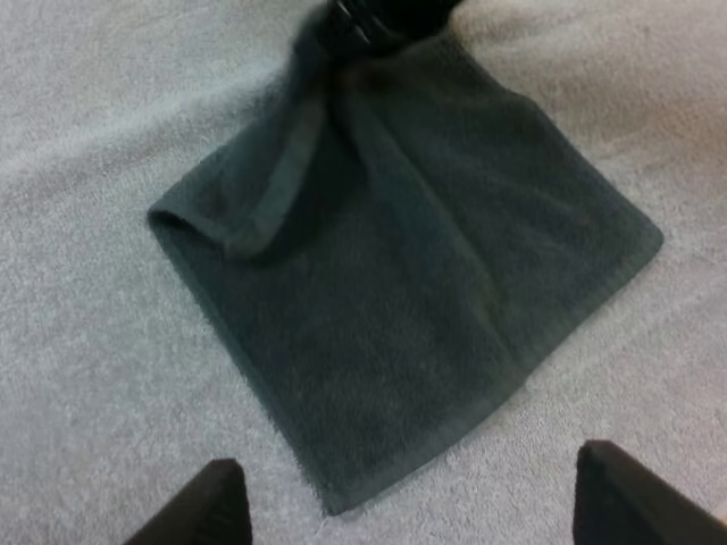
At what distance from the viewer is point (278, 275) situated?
1.100 ft

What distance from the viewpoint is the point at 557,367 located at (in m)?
0.356

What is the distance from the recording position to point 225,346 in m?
0.322

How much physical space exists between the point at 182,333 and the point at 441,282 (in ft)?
0.424

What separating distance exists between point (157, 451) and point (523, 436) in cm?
17.0

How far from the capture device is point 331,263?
1.124 ft

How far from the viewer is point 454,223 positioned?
36.2 cm

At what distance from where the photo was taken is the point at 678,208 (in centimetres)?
41.7

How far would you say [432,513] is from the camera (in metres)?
0.308

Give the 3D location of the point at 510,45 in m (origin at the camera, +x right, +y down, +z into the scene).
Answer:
(0.082, -0.149, 0.434)

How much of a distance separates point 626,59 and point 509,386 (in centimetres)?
24.7

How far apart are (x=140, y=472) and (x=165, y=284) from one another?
3.41 inches

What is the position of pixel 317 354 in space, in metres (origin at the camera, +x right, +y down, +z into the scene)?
(-0.029, 0.033, 0.325)

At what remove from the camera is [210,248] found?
334 mm

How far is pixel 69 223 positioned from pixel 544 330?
9.41 inches

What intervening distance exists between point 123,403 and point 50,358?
0.124ft

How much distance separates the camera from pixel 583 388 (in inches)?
13.97

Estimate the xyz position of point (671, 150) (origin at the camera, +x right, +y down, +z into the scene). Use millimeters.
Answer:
(182, -83, 434)
